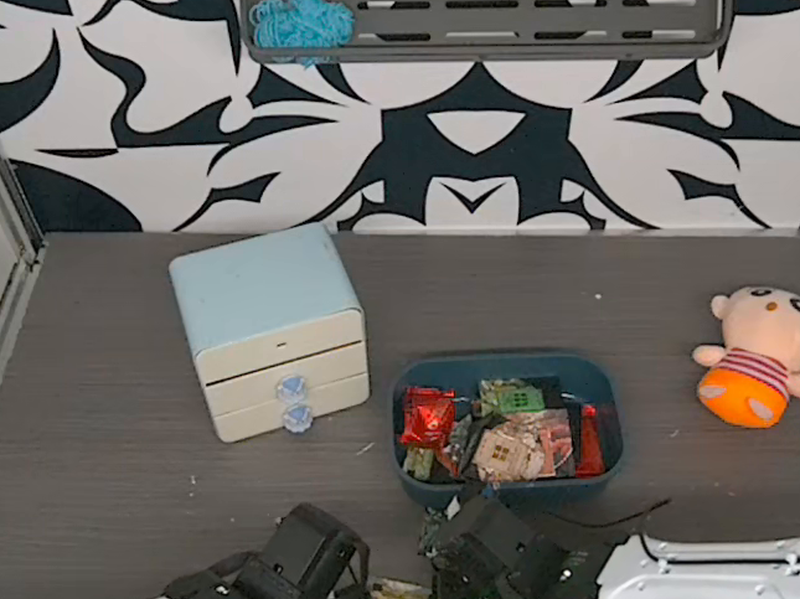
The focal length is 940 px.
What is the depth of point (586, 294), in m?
1.16
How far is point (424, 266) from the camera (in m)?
1.25
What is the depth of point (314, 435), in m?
1.02
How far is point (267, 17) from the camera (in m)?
0.93
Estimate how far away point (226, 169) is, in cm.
118.2
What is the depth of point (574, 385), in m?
1.03
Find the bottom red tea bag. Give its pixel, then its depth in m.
(589, 465), 0.985 m
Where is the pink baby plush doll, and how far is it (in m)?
(773, 337), 1.025 m
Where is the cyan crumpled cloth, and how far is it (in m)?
(300, 26), 0.921 m
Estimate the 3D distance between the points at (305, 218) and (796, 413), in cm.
65.3
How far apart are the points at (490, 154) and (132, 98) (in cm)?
43.6
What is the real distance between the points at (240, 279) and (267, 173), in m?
0.27
